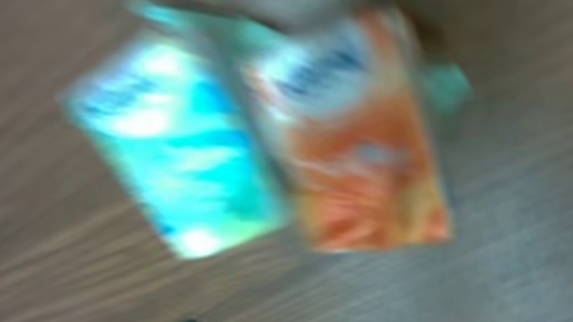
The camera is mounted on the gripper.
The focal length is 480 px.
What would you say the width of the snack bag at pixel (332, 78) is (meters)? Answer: Best guess: 0.048 m.
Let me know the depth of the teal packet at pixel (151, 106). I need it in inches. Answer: Looks like 6.2 in.
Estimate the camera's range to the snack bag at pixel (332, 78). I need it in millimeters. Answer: That's 144 mm.
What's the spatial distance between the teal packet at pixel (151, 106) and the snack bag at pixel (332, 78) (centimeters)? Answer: About 6.1 cm, straight-line.
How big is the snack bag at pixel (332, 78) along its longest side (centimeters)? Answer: Around 7.4 cm, longest side.
